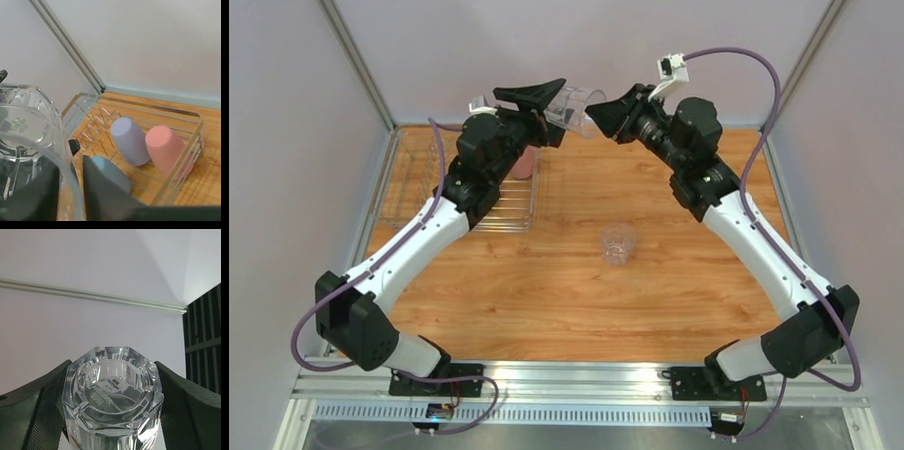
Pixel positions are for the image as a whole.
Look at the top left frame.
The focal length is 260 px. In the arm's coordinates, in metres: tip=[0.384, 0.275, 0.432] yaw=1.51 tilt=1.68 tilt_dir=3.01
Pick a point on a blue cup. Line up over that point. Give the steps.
Blue cup: pixel (111, 173)
Where the gripper would land: (71, 164)
Offset right in the picture ~ -0.105 m, ignoring height (the point only appears right of the landing spot because of the viewpoint)
Offset up in the picture ~ 0.241 m, ignoring height (the point only appears below the landing spot because of the viewpoint)
Picture right, in the arm's axes = (cos(yaw), sin(yaw)) = (cos(1.51), sin(1.51)) = (0.061, 0.998)
Picture up, in the arm's axes = (-sin(yaw), cos(yaw)) = (-0.998, 0.061)
Move = offset right * picture right + offset up * picture up = -0.105 * (0.061, 0.998) + 0.241 * (-0.998, 0.061) = (-0.247, -0.090) m
Target = tip + move = (0.384, 0.275) + (-0.247, -0.090) = (0.137, 0.185) m
Length of the move = sqrt((-0.247)**2 + (-0.090)**2) = 0.263 m
Lined up before moving (within 0.02 m)? 0.263 >= 0.02, so no
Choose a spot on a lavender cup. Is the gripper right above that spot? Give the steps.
Lavender cup: pixel (128, 141)
Where the gripper would land: (71, 164)
Offset right in the picture ~ -0.050 m, ignoring height (the point only appears right of the landing spot because of the viewpoint)
Offset up in the picture ~ 0.293 m
Picture right, in the arm's axes = (cos(yaw), sin(yaw)) = (cos(1.51), sin(1.51)) = (0.061, 0.998)
Picture up, in the arm's axes = (-sin(yaw), cos(yaw)) = (-0.998, 0.061)
Move = offset right * picture right + offset up * picture up = -0.050 * (0.061, 0.998) + 0.293 * (-0.998, 0.061) = (-0.295, -0.032) m
Target = tip + move = (0.384, 0.275) + (-0.295, -0.032) = (0.089, 0.243) m
Length of the move = sqrt((-0.295)**2 + (-0.032)**2) = 0.297 m
Lined up (within 0.02 m)? 0.297 >= 0.02, so no
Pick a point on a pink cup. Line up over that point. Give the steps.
Pink cup: pixel (168, 150)
Where the gripper would land: (71, 164)
Offset right in the picture ~ 0.021 m
Offset up in the picture ~ 0.229 m
Picture right, in the arm's axes = (cos(yaw), sin(yaw)) = (cos(1.51), sin(1.51)) = (0.061, 0.998)
Picture up, in the arm's axes = (-sin(yaw), cos(yaw)) = (-0.998, 0.061)
Move = offset right * picture right + offset up * picture up = 0.021 * (0.061, 0.998) + 0.229 * (-0.998, 0.061) = (-0.227, 0.035) m
Target = tip + move = (0.384, 0.275) + (-0.227, 0.035) = (0.157, 0.310) m
Length of the move = sqrt((-0.227)**2 + 0.035**2) = 0.230 m
Lined up before moving (within 0.02 m)? 0.230 >= 0.02, so no
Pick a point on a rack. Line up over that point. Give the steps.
Rack: pixel (198, 131)
Where the gripper would land: (71, 164)
Offset right in the picture ~ 0.083 m
Offset up in the picture ~ 0.254 m
Picture right, in the arm's axes = (cos(yaw), sin(yaw)) = (cos(1.51), sin(1.51)) = (0.061, 0.998)
Picture up, in the arm's axes = (-sin(yaw), cos(yaw)) = (-0.998, 0.061)
Move = offset right * picture right + offset up * picture up = 0.083 * (0.061, 0.998) + 0.254 * (-0.998, 0.061) = (-0.248, 0.098) m
Target = tip + move = (0.384, 0.275) + (-0.248, 0.098) = (0.136, 0.373) m
Length of the move = sqrt((-0.248)**2 + 0.098**2) = 0.267 m
Lined up before moving (within 0.02 m)? 0.267 >= 0.02, so no
